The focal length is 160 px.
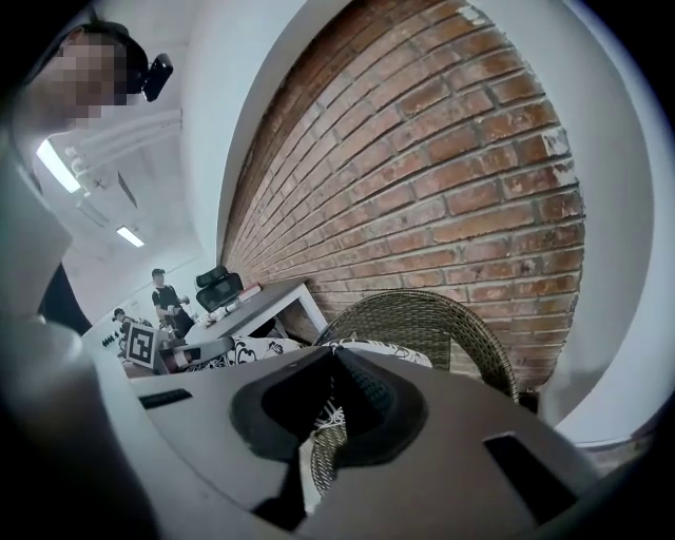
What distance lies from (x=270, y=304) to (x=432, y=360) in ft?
2.115

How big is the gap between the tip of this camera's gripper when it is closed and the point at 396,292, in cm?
35.6

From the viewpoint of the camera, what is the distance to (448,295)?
39.1 cm

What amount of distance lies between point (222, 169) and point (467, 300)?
1.148 meters

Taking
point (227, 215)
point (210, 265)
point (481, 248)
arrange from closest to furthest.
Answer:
1. point (481, 248)
2. point (227, 215)
3. point (210, 265)

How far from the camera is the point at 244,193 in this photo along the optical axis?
0.885 m

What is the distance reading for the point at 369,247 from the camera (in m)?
0.495

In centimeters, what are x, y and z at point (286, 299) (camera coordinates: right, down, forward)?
(-24.0, 14.8, 73.3)

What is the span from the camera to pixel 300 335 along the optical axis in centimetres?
153.6

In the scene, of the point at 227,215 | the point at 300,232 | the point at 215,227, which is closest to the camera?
the point at 300,232

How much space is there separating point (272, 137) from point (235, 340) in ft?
2.362

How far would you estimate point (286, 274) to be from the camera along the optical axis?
100.9 cm

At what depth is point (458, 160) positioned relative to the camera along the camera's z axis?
0.241 m

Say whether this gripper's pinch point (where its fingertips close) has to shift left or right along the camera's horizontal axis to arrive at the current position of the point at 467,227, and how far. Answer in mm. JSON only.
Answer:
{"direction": "right", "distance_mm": 299}

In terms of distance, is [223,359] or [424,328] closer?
[223,359]

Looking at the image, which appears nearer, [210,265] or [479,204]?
[479,204]

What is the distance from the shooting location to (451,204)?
0.293 metres

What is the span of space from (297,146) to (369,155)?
28.4cm

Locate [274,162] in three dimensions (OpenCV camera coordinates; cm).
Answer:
(-26.4, -44.9, 58.3)

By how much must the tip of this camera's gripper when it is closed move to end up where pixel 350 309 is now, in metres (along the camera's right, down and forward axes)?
(0.051, 0.079, 0.388)

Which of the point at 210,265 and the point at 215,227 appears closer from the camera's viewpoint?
the point at 215,227

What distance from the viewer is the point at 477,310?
34.8cm

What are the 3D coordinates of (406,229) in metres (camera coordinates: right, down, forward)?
(0.184, -0.102, 0.393)

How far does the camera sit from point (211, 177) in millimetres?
796

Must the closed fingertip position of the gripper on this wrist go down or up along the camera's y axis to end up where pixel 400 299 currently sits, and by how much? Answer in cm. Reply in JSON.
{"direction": "down", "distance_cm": 3.1}

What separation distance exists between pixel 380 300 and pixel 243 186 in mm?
1021

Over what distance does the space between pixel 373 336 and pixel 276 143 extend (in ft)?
2.606
